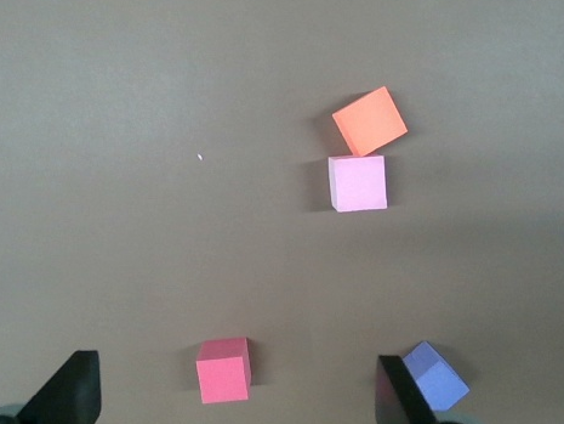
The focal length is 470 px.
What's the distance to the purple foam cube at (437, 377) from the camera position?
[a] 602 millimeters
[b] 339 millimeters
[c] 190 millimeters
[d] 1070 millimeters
a
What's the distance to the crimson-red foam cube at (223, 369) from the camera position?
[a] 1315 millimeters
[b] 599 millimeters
b
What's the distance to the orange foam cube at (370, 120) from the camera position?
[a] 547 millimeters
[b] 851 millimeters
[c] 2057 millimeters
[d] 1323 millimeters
a
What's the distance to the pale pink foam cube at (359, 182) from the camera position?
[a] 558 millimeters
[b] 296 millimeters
a
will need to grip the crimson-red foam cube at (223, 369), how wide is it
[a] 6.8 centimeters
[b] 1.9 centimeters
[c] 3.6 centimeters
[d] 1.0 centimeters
a
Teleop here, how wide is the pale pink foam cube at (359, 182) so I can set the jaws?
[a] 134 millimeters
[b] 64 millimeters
b
